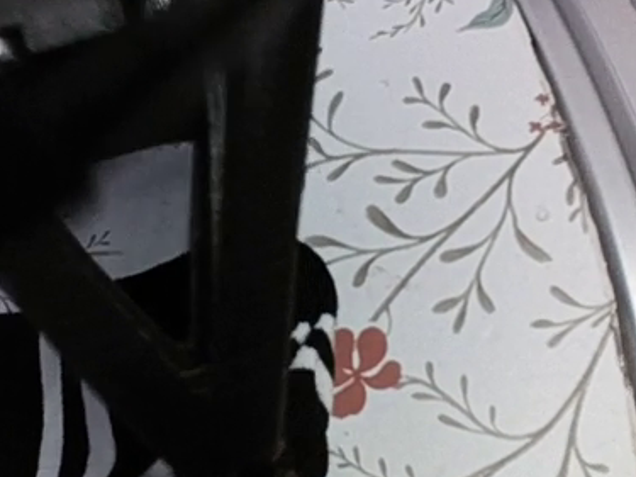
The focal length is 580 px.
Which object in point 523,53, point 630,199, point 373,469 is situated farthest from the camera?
point 523,53

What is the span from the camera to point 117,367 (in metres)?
0.07

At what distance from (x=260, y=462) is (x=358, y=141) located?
8.8cm

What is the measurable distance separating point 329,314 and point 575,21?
124 millimetres

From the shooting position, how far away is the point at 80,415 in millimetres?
110

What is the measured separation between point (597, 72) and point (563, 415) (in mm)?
100

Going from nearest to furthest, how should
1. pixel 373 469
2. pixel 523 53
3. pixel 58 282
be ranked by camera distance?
pixel 58 282
pixel 373 469
pixel 523 53

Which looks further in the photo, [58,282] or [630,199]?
[630,199]

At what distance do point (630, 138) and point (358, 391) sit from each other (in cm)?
9.6

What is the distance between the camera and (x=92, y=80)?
0.234ft

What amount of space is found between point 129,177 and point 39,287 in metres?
0.09

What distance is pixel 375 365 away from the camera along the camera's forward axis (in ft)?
0.38

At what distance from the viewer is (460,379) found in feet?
0.37

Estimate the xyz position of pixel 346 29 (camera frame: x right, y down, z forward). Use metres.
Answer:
(0.010, -0.064, 0.170)

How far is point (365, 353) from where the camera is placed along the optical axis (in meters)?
0.12

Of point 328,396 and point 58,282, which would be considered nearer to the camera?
point 58,282

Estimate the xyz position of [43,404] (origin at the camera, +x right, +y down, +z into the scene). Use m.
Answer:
(-0.059, 0.037, 0.113)

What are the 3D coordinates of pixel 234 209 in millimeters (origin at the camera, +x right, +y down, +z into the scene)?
(-10, -4, 72)

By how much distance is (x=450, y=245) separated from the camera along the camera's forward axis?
0.13 m

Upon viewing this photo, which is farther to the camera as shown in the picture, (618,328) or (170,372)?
(618,328)

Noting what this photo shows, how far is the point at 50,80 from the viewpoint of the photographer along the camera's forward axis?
66 mm

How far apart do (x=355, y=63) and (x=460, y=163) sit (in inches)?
1.82

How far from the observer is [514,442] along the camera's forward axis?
0.339ft
